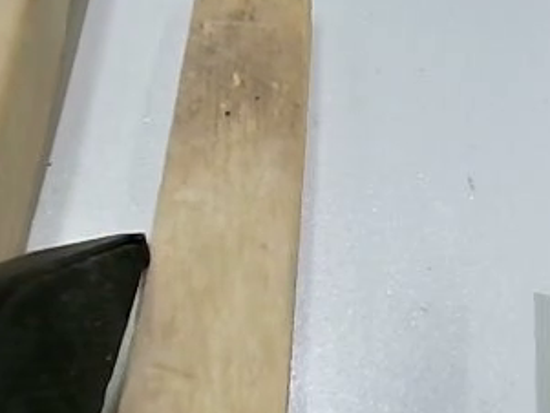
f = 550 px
Q: Tell me how far into the scene the spot at (211, 147) sits, measured from the camera. A rough figure will do.
A: Somewhere near 11 centimetres.
Q: How far away from the viewer does the spot at (41, 406) sit? A rough figure will do.
A: 8 centimetres, roughly.
Q: Looking at this photo, what's the depth of the spot at (163, 41)? A rough figure will do.
A: 13 centimetres.
Q: I'd like the distance from the camera to the spot at (335, 39). A rough figure will do.
A: Roughly 13 centimetres from the viewpoint.
Q: Which is closer to the camera if you compare the spot at (528, 214) and the spot at (503, 8)?
A: I'd say the spot at (528, 214).
Q: What's the camera depth reading for the spot at (525, 10)? A rough figure will do.
A: Depth: 14 centimetres.
Q: Straight-line distance, the spot at (41, 406) to the spot at (525, 10)? A rough figure will do.
A: Straight line: 13 centimetres.
